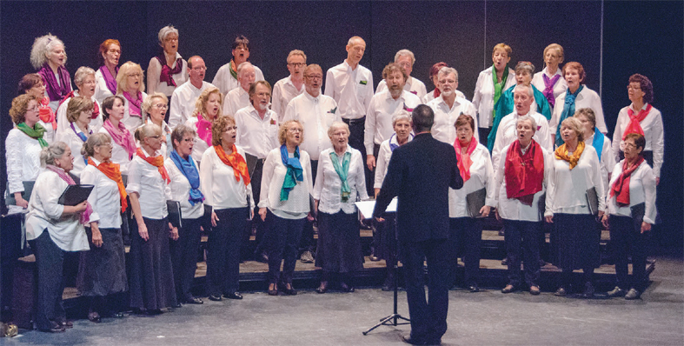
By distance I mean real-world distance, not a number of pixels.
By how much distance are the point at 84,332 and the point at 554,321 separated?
355cm

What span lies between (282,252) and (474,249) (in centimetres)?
174

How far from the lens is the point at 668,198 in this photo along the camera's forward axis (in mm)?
17703

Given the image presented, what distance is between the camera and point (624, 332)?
1062 centimetres

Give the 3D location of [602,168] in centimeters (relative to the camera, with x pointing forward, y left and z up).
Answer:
(1369, -243, 4)

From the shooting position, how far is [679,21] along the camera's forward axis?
17016 millimetres

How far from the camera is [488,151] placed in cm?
1330

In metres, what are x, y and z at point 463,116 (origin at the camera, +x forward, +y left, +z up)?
(13.20, -1.10, 0.50)

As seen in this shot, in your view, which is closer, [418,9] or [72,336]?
[72,336]

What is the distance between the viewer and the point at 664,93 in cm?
1733

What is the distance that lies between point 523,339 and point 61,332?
10.8 ft

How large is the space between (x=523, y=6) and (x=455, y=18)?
841 mm

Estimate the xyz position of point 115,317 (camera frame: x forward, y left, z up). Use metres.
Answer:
(11.45, 1.77, -1.13)

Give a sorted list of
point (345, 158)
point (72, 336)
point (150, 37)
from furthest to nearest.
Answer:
point (150, 37), point (345, 158), point (72, 336)

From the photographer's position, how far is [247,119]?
1377cm

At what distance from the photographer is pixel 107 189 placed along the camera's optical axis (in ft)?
35.9

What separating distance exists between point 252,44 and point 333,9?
1128 mm

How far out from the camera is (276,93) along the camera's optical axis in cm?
1523

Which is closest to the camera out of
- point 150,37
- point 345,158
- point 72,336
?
point 72,336

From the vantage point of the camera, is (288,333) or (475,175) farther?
(475,175)

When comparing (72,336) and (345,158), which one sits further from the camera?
(345,158)

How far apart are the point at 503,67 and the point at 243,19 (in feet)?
11.5

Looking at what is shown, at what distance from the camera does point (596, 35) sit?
17.8m
